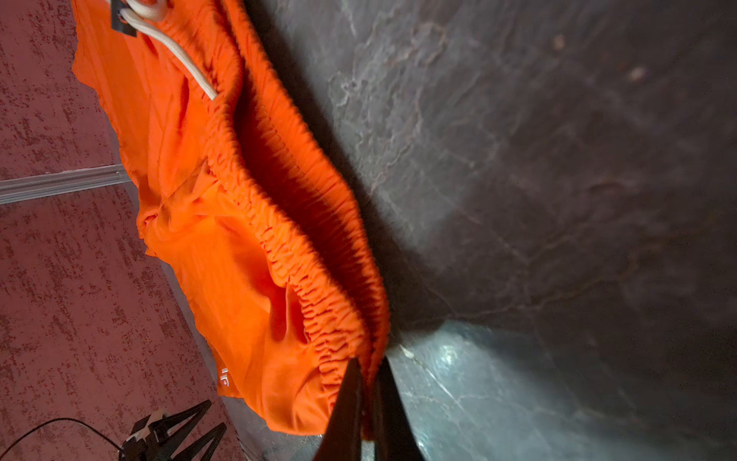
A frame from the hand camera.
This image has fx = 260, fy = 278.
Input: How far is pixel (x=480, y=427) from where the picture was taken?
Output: Depth: 97 mm.
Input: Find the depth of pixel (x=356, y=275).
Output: 98 mm from the camera.
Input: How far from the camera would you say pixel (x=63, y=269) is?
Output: Approximately 600 mm.
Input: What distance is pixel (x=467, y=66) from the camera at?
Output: 64 mm, roughly.
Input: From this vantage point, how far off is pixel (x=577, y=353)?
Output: Maybe 67 mm.
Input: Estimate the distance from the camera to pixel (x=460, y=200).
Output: It's 75 mm away.
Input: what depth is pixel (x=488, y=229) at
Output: 72 mm from the camera.
